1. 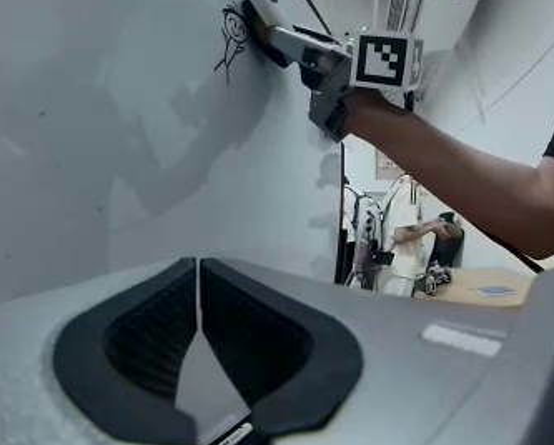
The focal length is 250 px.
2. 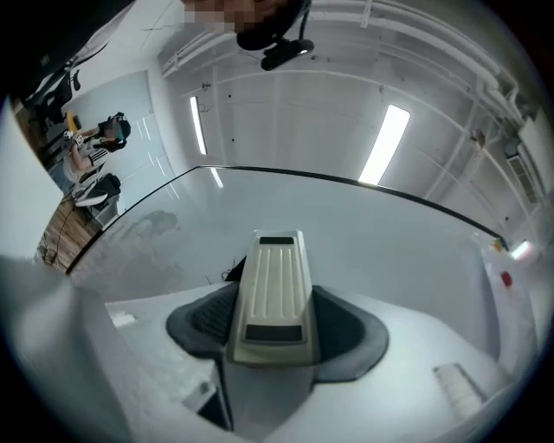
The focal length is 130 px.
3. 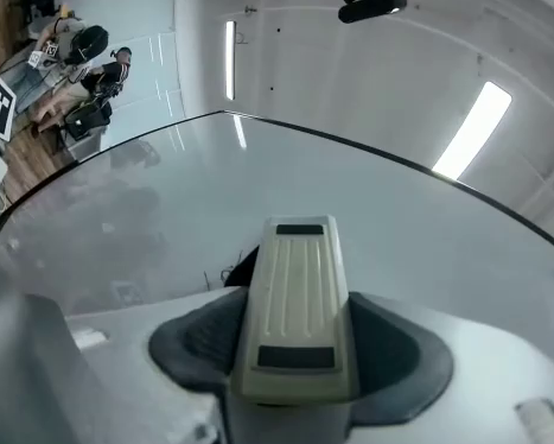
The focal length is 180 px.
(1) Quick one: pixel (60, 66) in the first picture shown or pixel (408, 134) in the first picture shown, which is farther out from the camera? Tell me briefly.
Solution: pixel (408, 134) in the first picture shown
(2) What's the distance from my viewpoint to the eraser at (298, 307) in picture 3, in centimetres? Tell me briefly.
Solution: Close to 9.0 centimetres.
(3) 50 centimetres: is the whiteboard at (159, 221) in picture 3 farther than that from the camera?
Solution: no
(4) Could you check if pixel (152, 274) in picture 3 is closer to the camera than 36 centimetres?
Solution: yes
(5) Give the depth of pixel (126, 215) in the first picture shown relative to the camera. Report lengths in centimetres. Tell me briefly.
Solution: Maybe 19.1 centimetres.
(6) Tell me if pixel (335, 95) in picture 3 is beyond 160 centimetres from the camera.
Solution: yes
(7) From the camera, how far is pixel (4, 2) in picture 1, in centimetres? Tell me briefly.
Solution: Approximately 5.7 centimetres.
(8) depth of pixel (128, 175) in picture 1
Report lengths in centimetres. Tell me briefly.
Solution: Somewhere near 18.5 centimetres.
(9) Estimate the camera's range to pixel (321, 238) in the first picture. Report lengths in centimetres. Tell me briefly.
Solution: 64.6 centimetres from the camera.
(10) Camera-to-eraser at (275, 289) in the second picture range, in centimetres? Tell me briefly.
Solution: 8.6 centimetres.
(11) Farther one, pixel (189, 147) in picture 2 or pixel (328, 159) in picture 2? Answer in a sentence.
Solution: Pixel (189, 147) in picture 2 is the more distant one.
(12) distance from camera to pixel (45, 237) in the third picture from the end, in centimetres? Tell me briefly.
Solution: Roughly 13.4 centimetres from the viewpoint.
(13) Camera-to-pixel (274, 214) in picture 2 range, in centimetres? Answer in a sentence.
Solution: I'd estimate 22.3 centimetres.
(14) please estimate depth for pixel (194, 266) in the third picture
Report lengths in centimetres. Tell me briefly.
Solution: About 15.8 centimetres.
